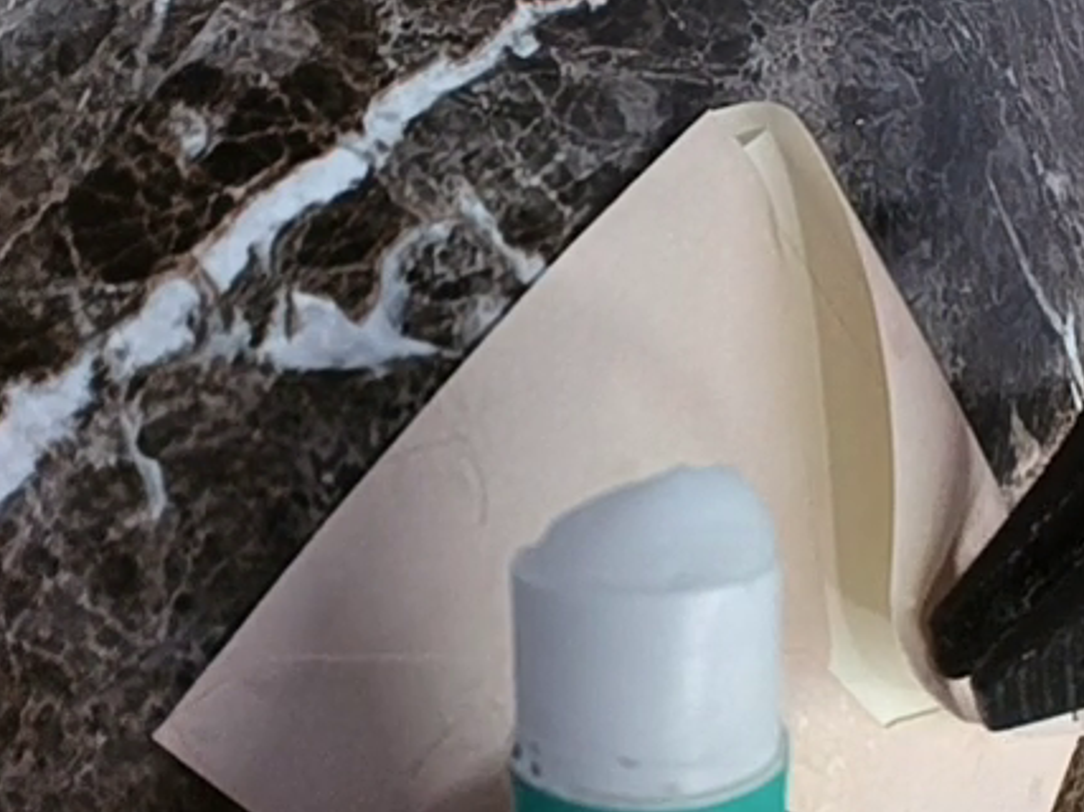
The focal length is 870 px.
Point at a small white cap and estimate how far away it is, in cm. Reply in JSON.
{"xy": [648, 595], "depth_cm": 5.8}
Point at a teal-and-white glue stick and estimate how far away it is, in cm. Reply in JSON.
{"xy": [648, 754], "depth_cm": 5.7}
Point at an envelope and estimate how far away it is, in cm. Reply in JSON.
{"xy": [722, 323], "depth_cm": 12.7}
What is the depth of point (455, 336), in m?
0.103
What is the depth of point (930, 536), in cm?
13.5
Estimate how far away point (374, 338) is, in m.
0.097
